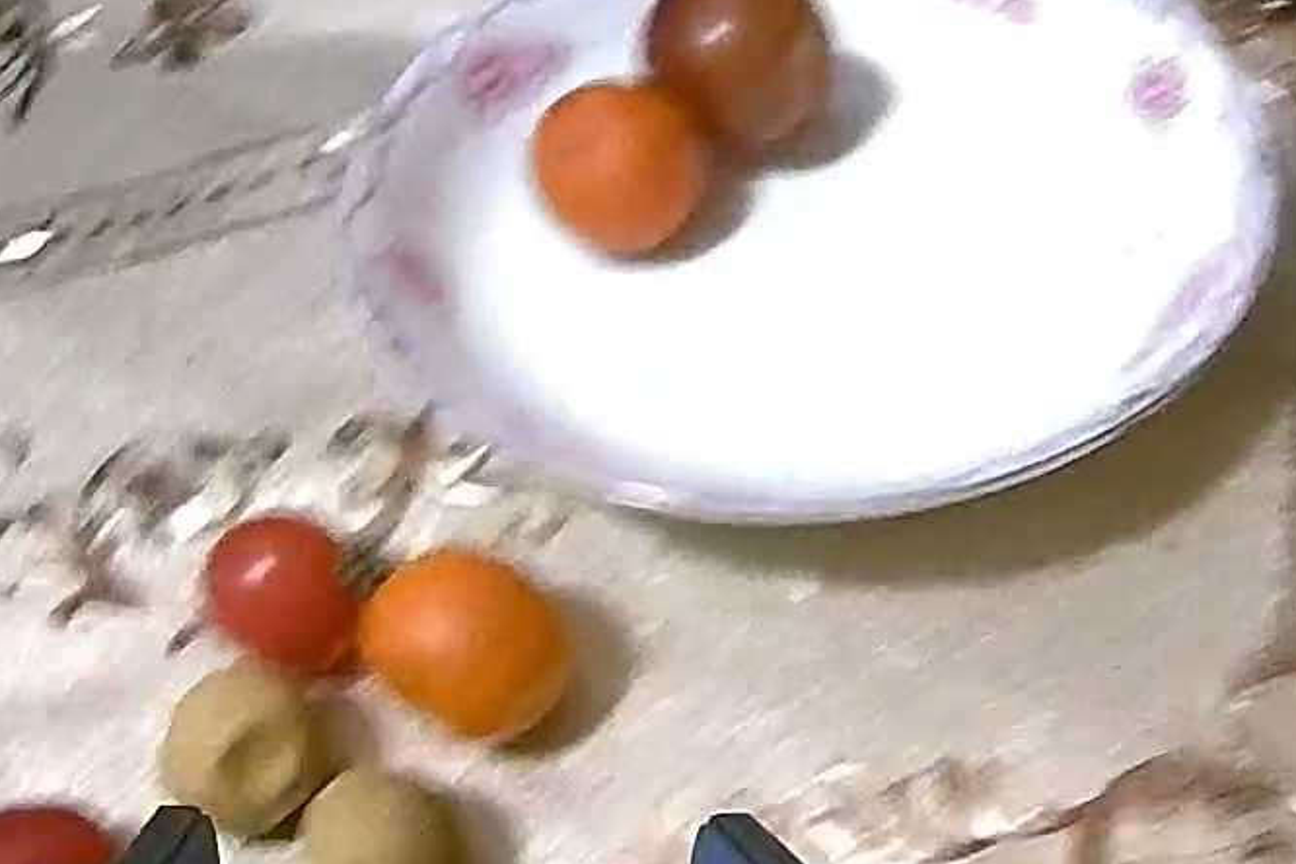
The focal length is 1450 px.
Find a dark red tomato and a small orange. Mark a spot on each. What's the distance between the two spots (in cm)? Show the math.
Dark red tomato: pixel (273, 576), depth ≈ 24.0 cm
Small orange: pixel (456, 637), depth ≈ 22.2 cm
Difference in the image plane ≈ 3.2 cm
Depth difference = 24.0 − 22.2 = 1.8 cm
Distance = √(difference in the image plane² + depth difference²) = √(3.2² + 1.8²) = 3.7 cm
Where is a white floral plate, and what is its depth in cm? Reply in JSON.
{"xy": [1030, 224], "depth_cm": 26.9}
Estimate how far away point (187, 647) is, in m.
0.262
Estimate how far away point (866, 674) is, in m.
0.227
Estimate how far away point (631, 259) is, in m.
0.289
